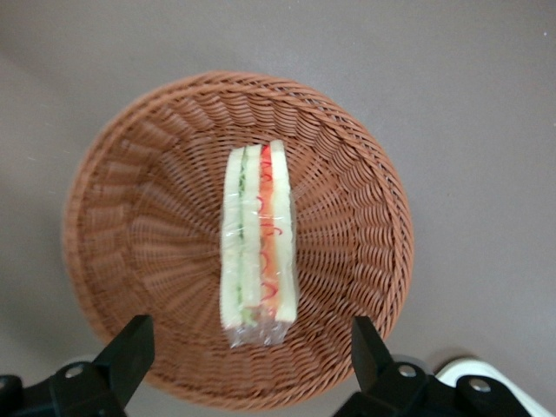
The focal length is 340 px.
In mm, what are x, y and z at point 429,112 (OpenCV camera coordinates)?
(137, -92, 308)

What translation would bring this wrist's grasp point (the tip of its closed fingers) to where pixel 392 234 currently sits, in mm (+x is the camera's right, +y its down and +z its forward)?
(104, -34, 112)

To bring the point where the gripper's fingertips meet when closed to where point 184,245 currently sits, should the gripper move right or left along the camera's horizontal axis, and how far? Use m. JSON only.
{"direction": "left", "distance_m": 0.079}

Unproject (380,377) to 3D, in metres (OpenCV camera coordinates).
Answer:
(0.031, 0.050, 0.103)

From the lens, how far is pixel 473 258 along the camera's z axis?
0.33 meters

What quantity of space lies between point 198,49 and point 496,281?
14.28 inches

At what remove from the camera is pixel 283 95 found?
254 millimetres

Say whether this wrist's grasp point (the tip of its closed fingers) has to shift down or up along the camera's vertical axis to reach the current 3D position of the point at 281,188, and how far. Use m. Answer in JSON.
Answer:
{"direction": "up", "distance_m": 0.070}

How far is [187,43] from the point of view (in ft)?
0.99

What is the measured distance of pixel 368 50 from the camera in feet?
0.98

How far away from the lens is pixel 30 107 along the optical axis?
1.034 feet

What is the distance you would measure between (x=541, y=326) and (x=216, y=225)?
0.34 meters

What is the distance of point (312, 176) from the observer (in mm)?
305

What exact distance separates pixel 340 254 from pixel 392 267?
0.172 ft

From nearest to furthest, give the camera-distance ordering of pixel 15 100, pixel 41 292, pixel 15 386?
pixel 15 386 → pixel 15 100 → pixel 41 292

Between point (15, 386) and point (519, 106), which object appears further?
point (519, 106)

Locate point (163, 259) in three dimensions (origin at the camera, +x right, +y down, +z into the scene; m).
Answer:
(-0.112, 0.045, 0.324)

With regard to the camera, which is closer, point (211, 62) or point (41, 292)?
point (211, 62)

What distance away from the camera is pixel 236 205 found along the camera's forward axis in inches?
9.46

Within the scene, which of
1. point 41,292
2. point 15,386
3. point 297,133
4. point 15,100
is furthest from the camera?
point 41,292

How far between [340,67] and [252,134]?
10.0 centimetres

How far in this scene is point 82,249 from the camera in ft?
0.95

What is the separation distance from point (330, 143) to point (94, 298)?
247 mm

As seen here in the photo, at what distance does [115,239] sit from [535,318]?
0.42 m

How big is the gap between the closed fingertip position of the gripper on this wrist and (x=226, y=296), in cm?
5.5

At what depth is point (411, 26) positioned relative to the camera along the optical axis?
11.63 inches
